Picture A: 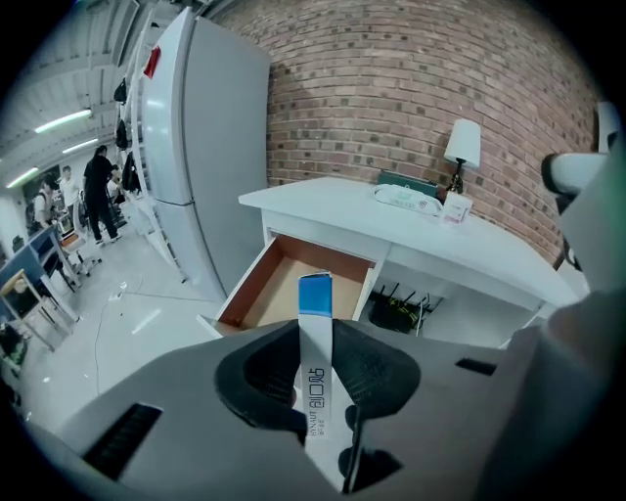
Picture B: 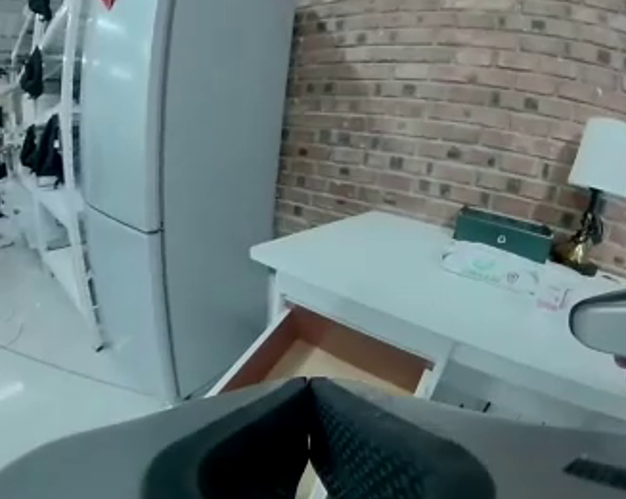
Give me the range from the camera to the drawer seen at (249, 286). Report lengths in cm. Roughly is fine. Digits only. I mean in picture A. 41
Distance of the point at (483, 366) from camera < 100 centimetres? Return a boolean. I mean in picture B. true
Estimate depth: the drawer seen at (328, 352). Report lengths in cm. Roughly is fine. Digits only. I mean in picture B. 65
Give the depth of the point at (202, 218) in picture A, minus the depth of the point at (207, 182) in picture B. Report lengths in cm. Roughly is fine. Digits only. -27
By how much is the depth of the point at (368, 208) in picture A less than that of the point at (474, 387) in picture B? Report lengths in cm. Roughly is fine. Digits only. 56
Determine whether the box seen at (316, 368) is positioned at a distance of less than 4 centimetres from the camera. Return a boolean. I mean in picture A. false
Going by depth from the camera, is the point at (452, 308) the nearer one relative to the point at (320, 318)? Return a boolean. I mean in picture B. true
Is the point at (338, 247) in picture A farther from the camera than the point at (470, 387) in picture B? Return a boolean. false
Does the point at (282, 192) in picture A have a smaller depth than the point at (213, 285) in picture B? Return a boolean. true
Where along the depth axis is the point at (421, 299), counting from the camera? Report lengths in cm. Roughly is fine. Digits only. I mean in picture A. 82
